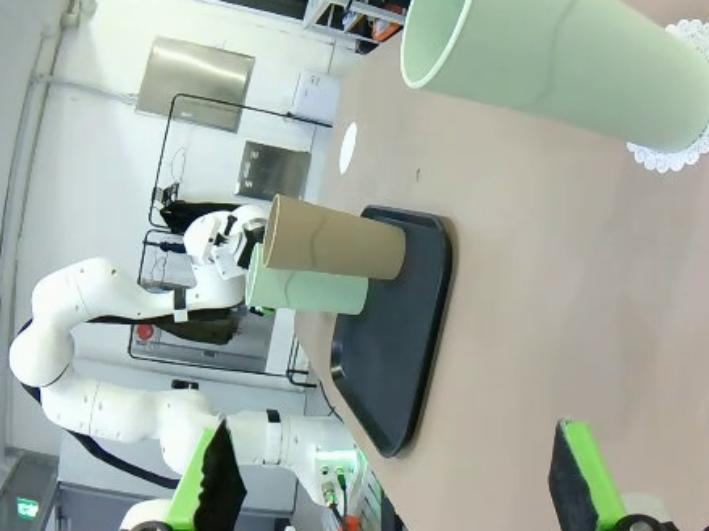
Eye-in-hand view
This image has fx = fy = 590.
Estimate depth: the mint cup at [506, 29]. [millimetres] 226
Tell me the distance between the tan cup at [309, 236] and the mint cup at [506, 29]. [millimetres] 438
Let's figure out how wide the tan cup at [309, 236] is. [millimetres] 70
What would the tan cup at [309, 236] measure tip to tip? [millimetres] 164
